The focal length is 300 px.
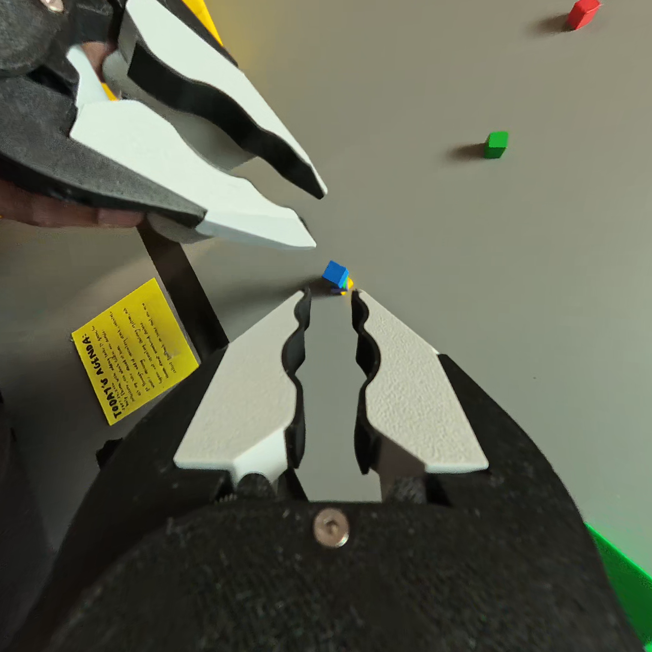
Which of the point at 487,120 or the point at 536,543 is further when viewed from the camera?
the point at 487,120

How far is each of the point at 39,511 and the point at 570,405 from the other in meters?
0.354

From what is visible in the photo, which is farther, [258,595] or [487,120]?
[487,120]

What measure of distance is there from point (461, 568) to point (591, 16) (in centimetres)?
29.7

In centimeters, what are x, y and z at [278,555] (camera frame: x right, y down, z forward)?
(-0.7, 3.5, 4.8)

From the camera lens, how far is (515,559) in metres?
0.047

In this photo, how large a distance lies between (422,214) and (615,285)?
0.116 meters

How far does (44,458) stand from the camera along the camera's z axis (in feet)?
0.744

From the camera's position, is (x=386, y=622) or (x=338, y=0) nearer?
(x=386, y=622)

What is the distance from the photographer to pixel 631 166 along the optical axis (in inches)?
6.66

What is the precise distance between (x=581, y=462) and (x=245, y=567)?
19.5cm

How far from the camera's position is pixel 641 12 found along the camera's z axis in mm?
174

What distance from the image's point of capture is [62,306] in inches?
9.28

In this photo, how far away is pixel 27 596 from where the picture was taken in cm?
18.8

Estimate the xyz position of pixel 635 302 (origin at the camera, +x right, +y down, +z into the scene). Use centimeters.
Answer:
(17.3, -1.4, 16.4)

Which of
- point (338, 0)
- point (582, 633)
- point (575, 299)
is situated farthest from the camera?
point (338, 0)

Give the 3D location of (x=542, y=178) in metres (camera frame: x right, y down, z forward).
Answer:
(0.132, -0.091, 0.178)

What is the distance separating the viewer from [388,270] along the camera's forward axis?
0.192 m

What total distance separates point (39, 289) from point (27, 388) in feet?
0.250

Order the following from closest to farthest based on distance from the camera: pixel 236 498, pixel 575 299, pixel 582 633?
1. pixel 582 633
2. pixel 236 498
3. pixel 575 299

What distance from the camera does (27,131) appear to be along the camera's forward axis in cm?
7.9

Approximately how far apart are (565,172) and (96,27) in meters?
0.234

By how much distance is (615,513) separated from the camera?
6.21 inches
